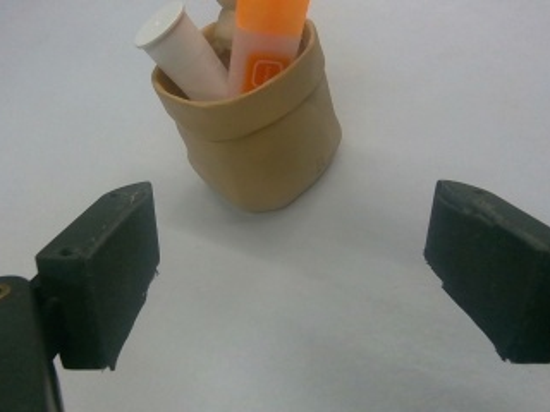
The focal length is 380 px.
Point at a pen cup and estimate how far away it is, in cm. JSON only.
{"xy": [262, 136], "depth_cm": 16.1}
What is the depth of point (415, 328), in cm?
15.4
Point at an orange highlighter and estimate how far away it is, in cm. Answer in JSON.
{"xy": [270, 19], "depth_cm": 13.9}
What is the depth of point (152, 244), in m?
0.094
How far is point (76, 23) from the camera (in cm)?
42.6
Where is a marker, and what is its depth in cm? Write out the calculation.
Location: (169, 38)
Edge pixels: (168, 75), (205, 41)
Size in pixels = √((205 - 168)² + (75 - 41)²) = 50 px
Real size ≈ 2.2 cm
Distance from the camera = focal length · real size / size in pixels = 380 · 2.2 / 50 = 16.7 cm
